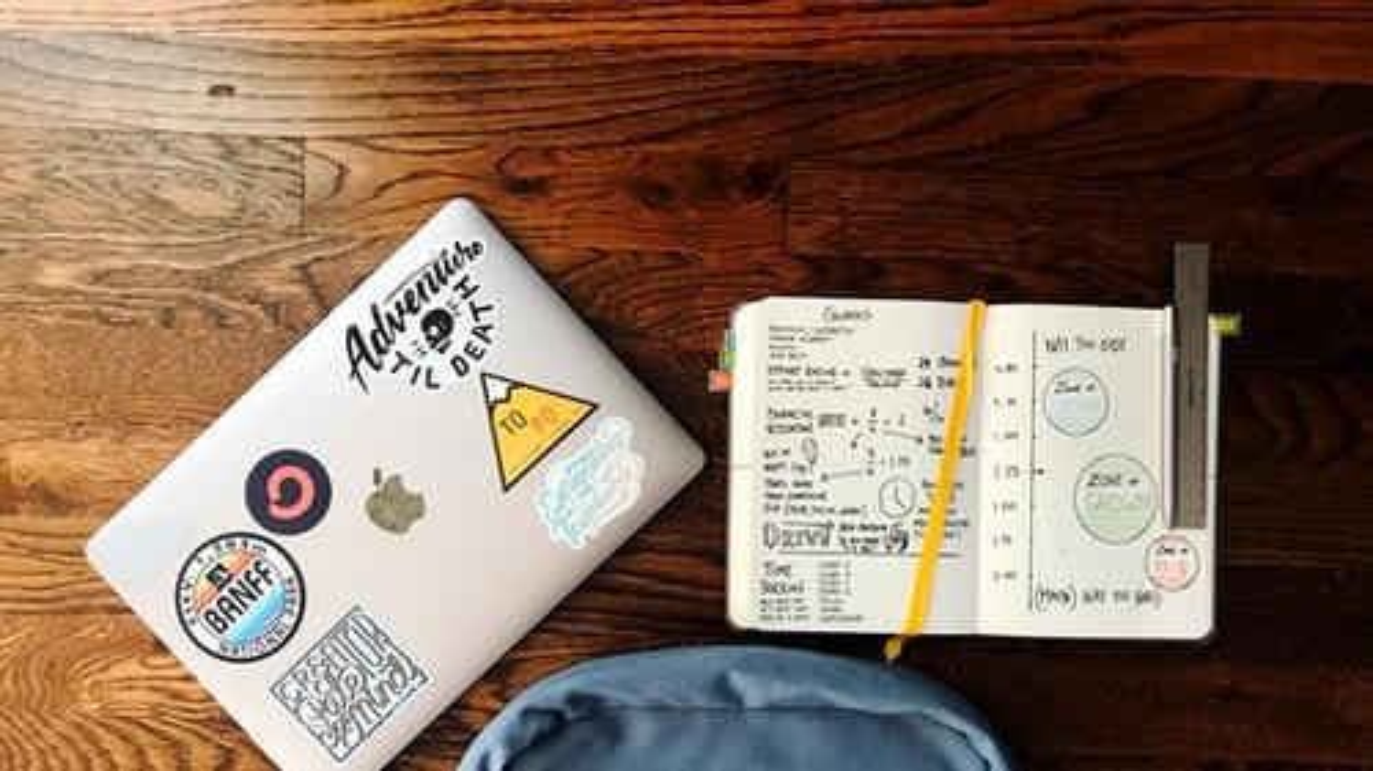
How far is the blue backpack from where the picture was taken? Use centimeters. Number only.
194
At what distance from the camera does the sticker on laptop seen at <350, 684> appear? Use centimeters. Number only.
196
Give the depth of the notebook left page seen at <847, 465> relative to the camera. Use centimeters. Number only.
198
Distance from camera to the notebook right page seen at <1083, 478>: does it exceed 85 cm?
Yep.
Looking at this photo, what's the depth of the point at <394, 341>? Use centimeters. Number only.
196
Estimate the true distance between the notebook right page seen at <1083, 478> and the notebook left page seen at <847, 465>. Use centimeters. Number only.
15
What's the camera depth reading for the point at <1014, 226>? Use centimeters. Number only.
201
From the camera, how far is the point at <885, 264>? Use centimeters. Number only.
200
